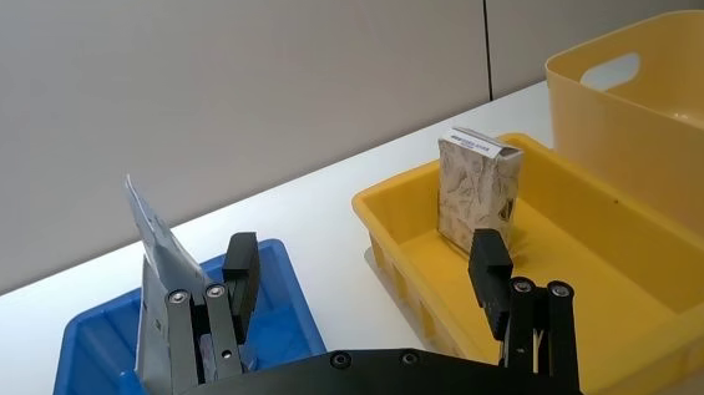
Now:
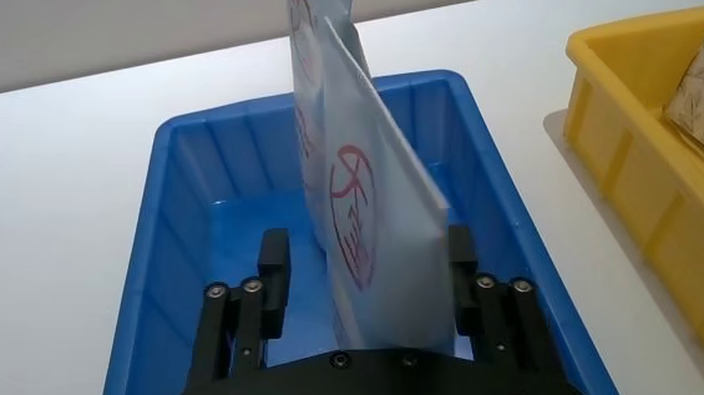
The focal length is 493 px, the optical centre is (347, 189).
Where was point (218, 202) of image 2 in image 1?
[123, 372]
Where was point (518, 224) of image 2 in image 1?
[311, 336]
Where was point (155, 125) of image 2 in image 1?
[63, 324]
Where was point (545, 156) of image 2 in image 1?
[365, 280]
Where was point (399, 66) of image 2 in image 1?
[260, 234]
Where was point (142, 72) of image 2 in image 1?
[56, 280]
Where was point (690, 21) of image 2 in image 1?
[428, 172]
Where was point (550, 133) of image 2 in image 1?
[369, 263]
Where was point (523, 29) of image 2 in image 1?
[351, 186]
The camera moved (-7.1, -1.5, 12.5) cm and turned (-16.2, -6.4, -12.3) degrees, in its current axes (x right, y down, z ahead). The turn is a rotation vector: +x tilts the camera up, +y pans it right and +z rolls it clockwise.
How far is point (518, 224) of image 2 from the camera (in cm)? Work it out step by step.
Match in image 1: (311, 336)
Lens distortion: small
Corrected for the turn = (311, 336) rotated by (16.2, 6.4, 12.3) degrees = (352, 188)
Parallax in x = 352 - 518 = -166 px
Pixels from centre = 352 - 347 = 5 px
Depth = (focal length * move right - pixels from centre * move ahead) / parallax = (493 * (-7.1) - 5 * 12.5) / (-166) = (-3500.3 - 62.5) / (-166) = -3562.8 / (-166) = 21.5 cm
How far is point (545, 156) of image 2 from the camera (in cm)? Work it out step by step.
Match in image 1: (365, 280)
Lens distortion: small
Corrected for the turn = (365, 280) rotated by (16.2, 6.4, 12.3) degrees = (415, 148)
Parallax in x = 415 - 545 = -130 px
Pixels from centre = 415 - 347 = 68 px
Depth = (focal length * move right - pixels from centre * move ahead) / parallax = (493 * (-7.1) - 68 * 12.5) / (-130) = (-3500.3 - 850) / (-130) = -4350.3 / (-130) = 33.5 cm
